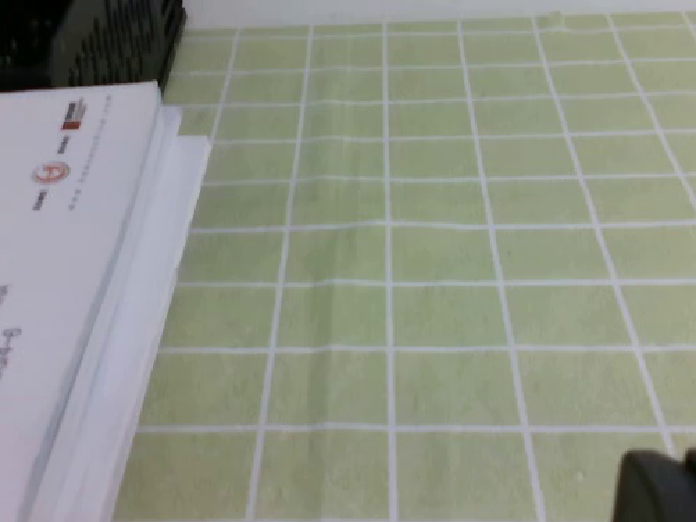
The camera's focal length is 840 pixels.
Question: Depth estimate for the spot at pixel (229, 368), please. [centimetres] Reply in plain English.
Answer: Its depth is about 31cm.

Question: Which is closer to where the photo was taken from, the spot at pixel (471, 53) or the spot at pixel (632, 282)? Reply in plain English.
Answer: the spot at pixel (632, 282)

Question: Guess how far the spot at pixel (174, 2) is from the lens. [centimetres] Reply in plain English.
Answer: Depth: 48cm.

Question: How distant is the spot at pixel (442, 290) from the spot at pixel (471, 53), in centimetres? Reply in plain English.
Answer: About 19cm.

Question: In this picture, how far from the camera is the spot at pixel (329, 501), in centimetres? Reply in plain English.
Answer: 27cm.

